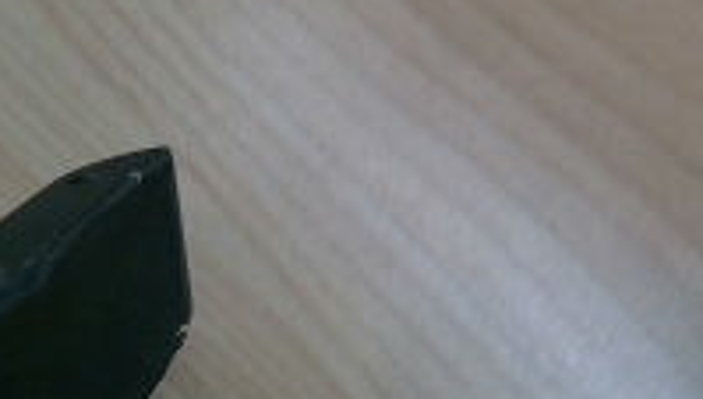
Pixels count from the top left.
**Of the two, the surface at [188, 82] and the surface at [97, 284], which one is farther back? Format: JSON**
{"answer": "surface at [188, 82]"}

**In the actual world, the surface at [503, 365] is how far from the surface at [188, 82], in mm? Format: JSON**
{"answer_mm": 82}

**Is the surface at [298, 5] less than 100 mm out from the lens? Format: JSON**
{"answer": false}

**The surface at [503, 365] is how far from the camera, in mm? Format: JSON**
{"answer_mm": 126}

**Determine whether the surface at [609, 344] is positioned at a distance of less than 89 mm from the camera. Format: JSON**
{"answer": false}

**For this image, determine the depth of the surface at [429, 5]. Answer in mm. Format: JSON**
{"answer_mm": 159}

